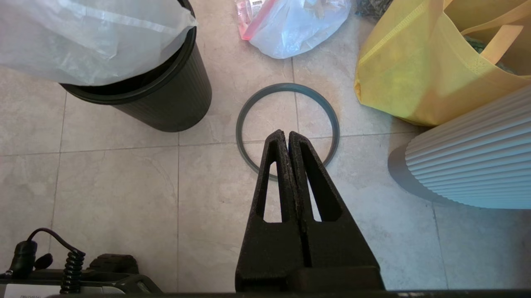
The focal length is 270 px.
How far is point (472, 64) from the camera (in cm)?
39.2
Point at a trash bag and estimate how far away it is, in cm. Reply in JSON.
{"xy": [293, 24], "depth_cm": 59.2}
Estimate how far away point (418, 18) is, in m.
0.479
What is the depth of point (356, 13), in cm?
73.1
